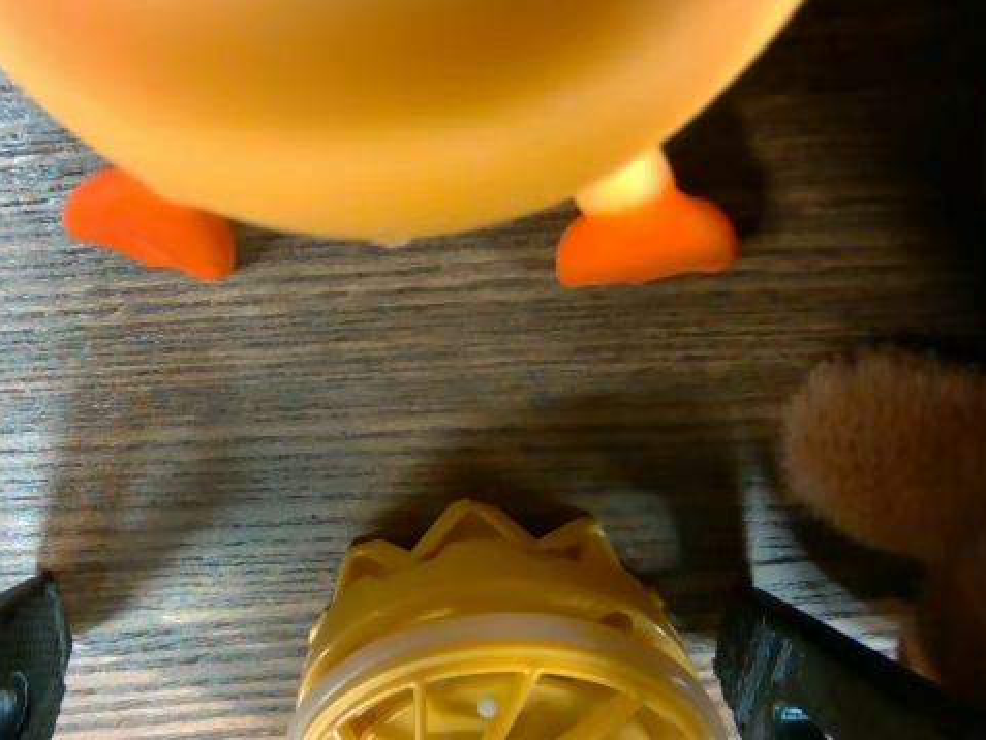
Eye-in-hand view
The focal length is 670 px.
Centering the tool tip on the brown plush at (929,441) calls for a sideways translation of 5.2 centimetres to the right.
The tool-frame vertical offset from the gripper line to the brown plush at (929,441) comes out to 3.7 centimetres up.
